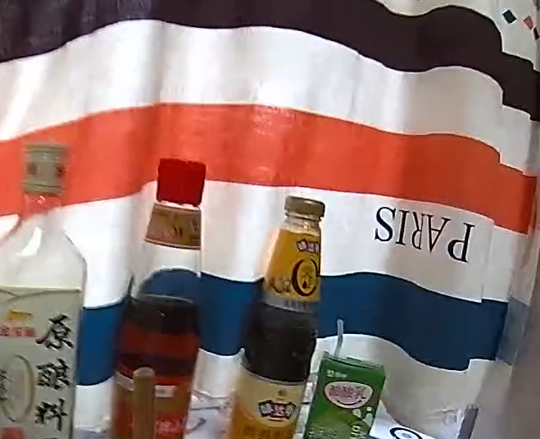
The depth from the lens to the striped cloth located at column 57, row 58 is 351 mm.
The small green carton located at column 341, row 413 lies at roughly 451 mm from the camera.
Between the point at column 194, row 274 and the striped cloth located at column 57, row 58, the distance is 198 mm.
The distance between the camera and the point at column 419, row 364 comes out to 436 mm.
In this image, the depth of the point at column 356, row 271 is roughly 492 mm.
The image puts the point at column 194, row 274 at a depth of 372 mm.
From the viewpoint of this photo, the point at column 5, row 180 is 353 mm away.
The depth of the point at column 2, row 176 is 352 mm.
